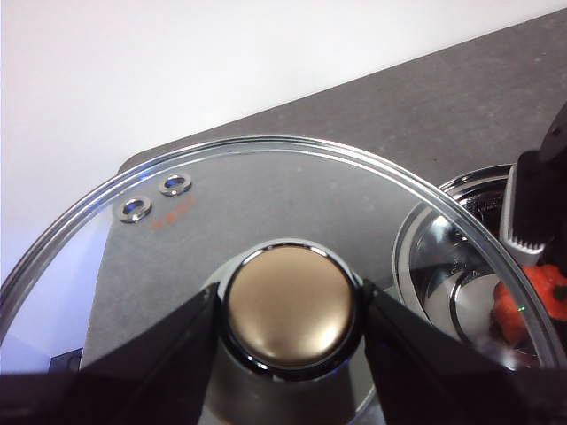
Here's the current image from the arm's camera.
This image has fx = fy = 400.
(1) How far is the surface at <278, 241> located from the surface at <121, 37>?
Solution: The vector from the surface at <278, 241> to the surface at <121, 37> has a length of 702 mm.
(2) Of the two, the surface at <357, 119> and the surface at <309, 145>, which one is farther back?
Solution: Between the surface at <309, 145> and the surface at <357, 119>, the one that lies farther from the camera is the surface at <357, 119>.
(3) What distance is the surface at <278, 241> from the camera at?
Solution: In this image, the depth of the surface at <278, 241> is roughly 126 mm.
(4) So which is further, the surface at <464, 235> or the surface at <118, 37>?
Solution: Comparing the surface at <118, 37> and the surface at <464, 235>, the more distant object is the surface at <118, 37>.
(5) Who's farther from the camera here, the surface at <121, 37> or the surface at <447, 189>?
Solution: Of the surface at <121, 37> and the surface at <447, 189>, the more remote from the camera is the surface at <121, 37>.
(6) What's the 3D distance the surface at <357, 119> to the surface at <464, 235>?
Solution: The surface at <357, 119> and the surface at <464, 235> are 603 mm apart.
